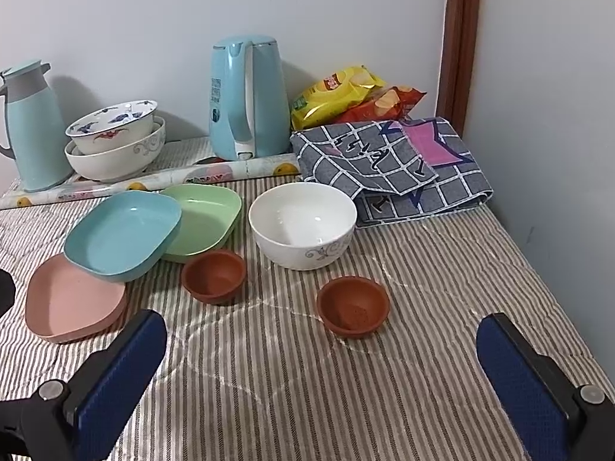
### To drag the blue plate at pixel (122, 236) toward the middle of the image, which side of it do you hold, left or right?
right

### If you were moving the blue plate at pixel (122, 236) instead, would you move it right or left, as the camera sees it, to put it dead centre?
right

